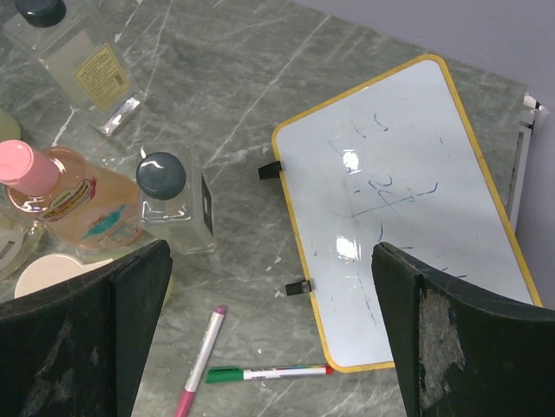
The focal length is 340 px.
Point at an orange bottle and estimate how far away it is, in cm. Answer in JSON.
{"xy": [85, 201], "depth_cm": 27.8}
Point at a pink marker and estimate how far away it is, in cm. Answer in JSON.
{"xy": [187, 395], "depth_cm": 36.6}
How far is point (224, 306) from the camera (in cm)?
40.3
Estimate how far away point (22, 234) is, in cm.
39.3
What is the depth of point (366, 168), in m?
0.37
